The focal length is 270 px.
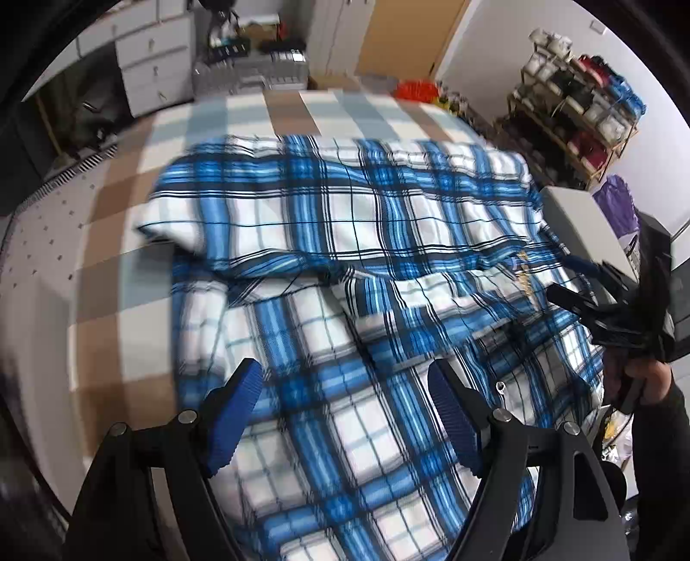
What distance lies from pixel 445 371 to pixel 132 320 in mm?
187

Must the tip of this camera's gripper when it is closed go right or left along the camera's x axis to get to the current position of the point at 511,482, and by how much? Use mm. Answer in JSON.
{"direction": "right", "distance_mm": 39}

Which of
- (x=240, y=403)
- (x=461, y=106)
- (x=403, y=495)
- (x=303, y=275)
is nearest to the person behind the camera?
(x=240, y=403)

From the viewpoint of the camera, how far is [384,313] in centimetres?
17.2

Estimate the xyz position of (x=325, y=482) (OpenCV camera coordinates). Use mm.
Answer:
(-13, 106, 123)

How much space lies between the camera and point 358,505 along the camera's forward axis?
0.393 feet

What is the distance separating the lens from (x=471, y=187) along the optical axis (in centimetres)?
24.7

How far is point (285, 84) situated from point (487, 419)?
1.281m

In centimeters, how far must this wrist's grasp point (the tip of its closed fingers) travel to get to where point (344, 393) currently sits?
3.0

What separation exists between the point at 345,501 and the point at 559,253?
38.2 cm

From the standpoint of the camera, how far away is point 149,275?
150 mm

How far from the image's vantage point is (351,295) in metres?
0.172

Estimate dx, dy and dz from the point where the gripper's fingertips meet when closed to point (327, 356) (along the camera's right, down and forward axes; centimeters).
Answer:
(-1.2, 0.2, 2.7)

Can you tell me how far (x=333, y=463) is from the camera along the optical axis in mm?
130

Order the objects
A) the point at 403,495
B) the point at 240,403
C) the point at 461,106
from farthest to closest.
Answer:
the point at 461,106, the point at 403,495, the point at 240,403

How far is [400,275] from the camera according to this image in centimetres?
19.7

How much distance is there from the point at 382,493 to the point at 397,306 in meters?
0.122

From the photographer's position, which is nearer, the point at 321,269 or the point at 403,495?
the point at 403,495

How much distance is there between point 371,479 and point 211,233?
7.18 inches

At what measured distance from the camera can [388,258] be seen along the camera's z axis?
0.198m

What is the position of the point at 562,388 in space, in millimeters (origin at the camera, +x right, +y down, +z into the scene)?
(204, 89, 182)

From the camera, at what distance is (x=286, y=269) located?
172 millimetres

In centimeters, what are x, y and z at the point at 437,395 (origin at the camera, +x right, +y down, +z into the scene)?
(3.5, 3.9, 9.5)

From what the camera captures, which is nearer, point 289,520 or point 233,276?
point 289,520

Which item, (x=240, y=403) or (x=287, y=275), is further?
(x=287, y=275)

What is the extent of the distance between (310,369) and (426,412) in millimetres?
79

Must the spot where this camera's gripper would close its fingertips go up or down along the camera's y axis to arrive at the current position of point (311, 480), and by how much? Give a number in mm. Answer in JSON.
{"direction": "down", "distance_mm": 69}
